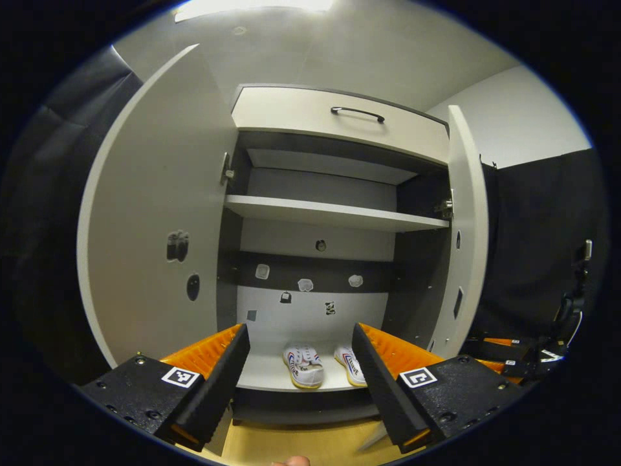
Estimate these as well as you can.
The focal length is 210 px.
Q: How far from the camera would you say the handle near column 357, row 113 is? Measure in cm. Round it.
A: 38 cm
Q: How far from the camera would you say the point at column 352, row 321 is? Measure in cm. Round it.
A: 63 cm
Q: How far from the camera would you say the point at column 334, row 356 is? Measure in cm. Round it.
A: 53 cm
